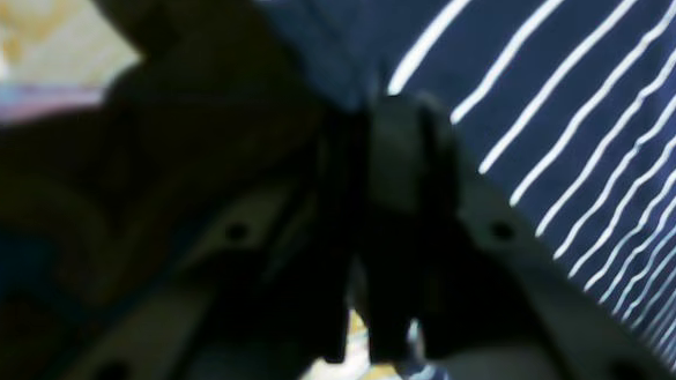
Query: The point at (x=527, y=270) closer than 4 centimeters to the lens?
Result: nope
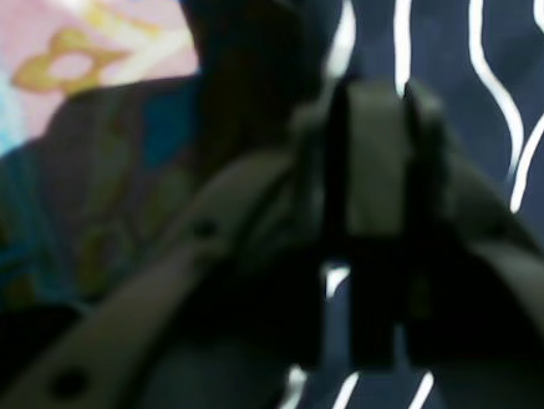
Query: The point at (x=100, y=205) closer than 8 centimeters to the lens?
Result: nope
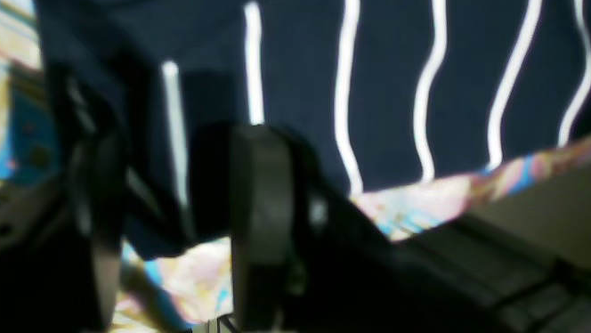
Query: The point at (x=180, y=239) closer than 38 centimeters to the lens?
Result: yep
